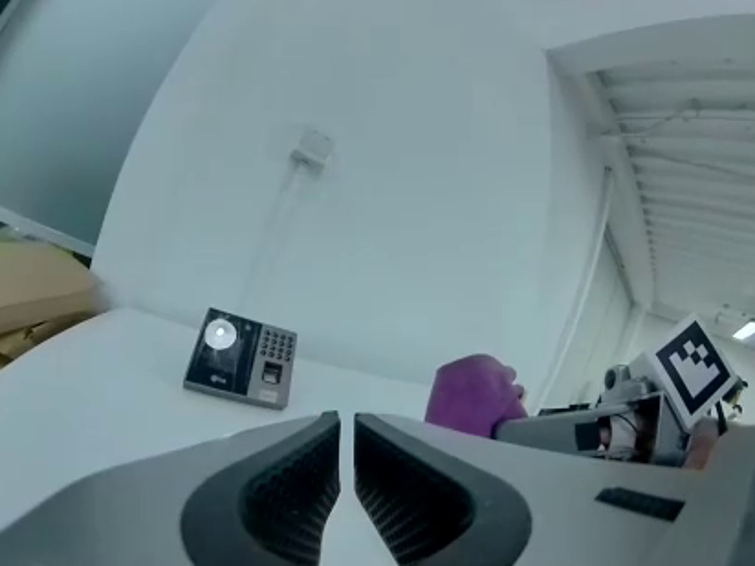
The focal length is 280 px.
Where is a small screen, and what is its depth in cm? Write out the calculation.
Pixel: (240, 358)
Endpoints: (196, 344), (251, 360)
Size in pixels = sqrt((251 - 196)**2 + (360 - 344)**2) = 57 px
Actual size ~ 8.6 cm
Distance from the camera = focal length * actual size / size in pixels = 280 * 8.6 / 57 = 42.2 cm
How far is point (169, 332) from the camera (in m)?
0.51
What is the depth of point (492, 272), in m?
1.03
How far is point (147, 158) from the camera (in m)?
0.48
